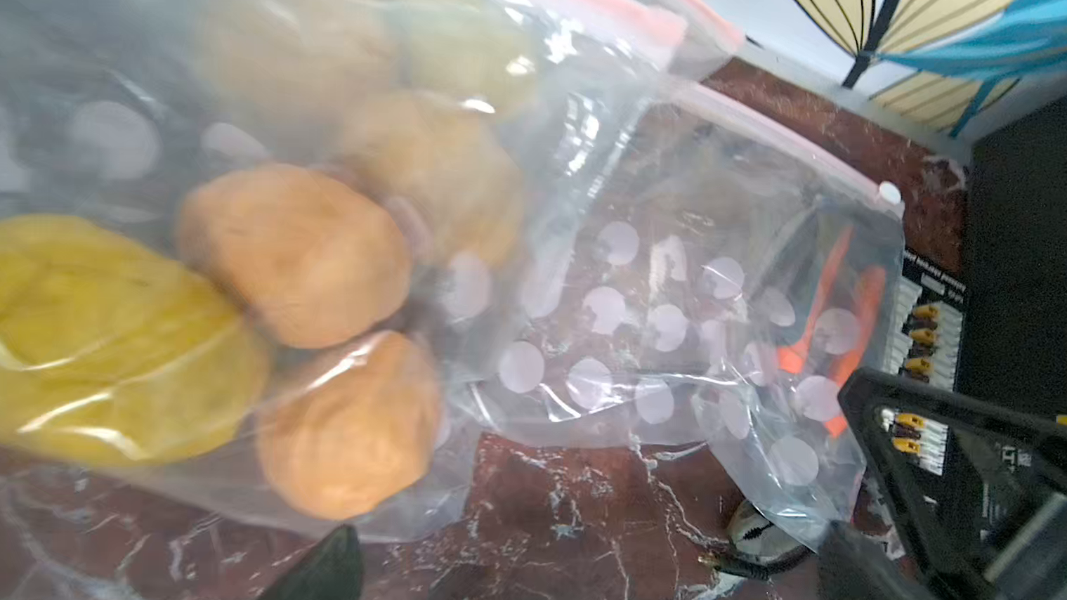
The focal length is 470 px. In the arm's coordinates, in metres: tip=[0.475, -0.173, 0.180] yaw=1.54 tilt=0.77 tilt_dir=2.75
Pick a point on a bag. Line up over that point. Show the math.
Bag: at (711, 309)
Spot straight below the gripper: (488, 455)
Gap right in the picture ≈ 0.130 m
Gap up in the picture ≈ 0.076 m
Picture right, in the arm's axes = (cos(yaw), sin(yaw)) = (cos(1.54), sin(1.54)) = (0.031, 1.000)
Picture up, in the arm's axes = (-sin(yaw), cos(yaw)) = (-1.000, 0.031)
Move = gap right · picture right + gap up · picture up = 0.130 · (0.031, 1.000) + 0.076 · (-1.000, 0.031) = (-0.072, 0.132) m
Target = tip + move = (0.475, -0.173) + (-0.072, 0.132) = (0.403, -0.041) m
Distance to move = √((-0.072)² + 0.132²) = 0.150 m
Lined up already (within 0.02 m)? 0.150 ≥ 0.02, so no
